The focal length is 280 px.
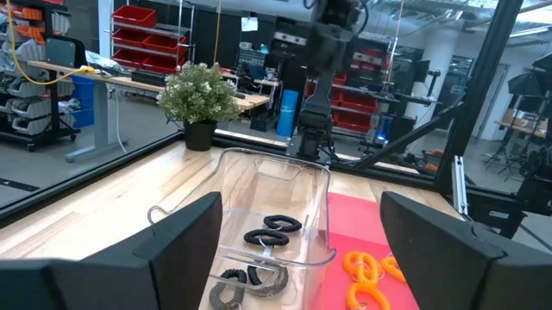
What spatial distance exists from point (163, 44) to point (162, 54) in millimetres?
163

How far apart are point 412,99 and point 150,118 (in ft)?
11.548

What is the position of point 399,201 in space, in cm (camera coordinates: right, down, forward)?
(4.1, 1.5, 9.4)

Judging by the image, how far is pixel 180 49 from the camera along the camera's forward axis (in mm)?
4105

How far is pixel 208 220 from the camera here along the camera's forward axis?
0.292ft

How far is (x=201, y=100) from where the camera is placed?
66.3cm

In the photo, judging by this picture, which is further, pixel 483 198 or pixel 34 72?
pixel 34 72

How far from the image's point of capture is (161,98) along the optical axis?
2.240ft

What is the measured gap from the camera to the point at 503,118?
12.735ft

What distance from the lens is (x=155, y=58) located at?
4.111 metres

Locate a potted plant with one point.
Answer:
(203, 96)

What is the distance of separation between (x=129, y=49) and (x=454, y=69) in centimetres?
476.9

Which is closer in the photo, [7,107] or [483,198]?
[483,198]

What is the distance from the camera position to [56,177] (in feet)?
7.514

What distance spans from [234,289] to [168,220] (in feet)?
0.910

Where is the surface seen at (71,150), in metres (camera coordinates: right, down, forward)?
(-2.126, -0.079, 2.836)

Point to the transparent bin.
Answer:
[315, 184]

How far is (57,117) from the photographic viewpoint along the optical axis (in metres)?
2.851

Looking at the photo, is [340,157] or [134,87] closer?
[340,157]
